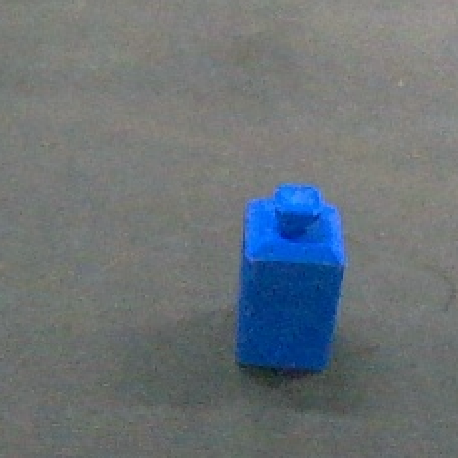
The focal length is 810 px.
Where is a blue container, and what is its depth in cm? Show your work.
Location: (293, 249)
Edges: (242, 274), (342, 280)
Apparent size = √((342 − 242)² + (280 − 274)²) = 100 px
True size ≈ 4.6 cm
Depth = focal length × true size / apparent size = 810 × 4.6 / 100 = 37.3 cm
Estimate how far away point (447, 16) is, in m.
0.868
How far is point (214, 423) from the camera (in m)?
0.374
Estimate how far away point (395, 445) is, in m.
0.367
